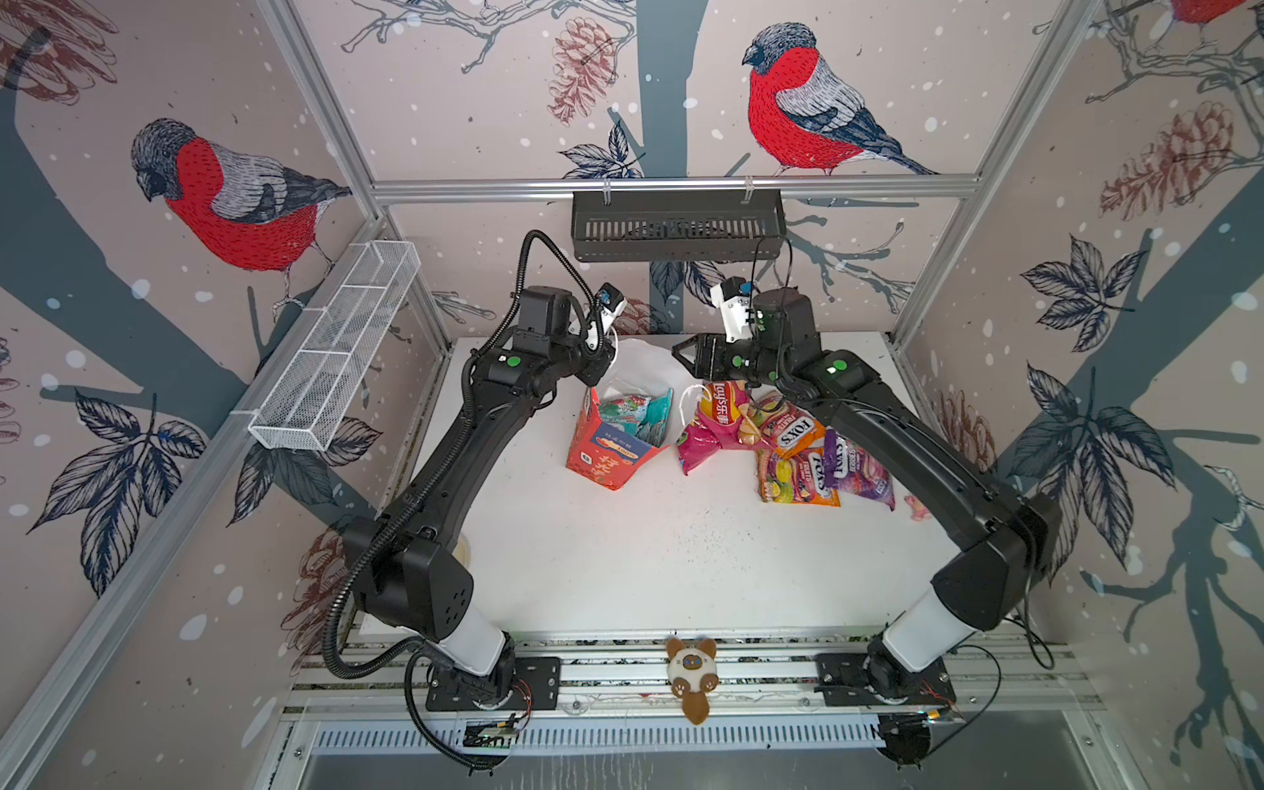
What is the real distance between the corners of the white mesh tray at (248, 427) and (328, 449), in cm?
9.7
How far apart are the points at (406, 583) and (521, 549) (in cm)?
47.8
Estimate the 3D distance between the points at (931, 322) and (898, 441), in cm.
83.8
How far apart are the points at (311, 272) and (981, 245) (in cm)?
132.8
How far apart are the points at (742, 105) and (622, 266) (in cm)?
41.9
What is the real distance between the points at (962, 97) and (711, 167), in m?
0.447
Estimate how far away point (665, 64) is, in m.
0.816
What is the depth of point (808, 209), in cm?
100.6
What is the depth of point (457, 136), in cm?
89.8
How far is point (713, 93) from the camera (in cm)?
85.1
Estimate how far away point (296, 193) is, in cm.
78.8
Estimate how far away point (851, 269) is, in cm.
112.3
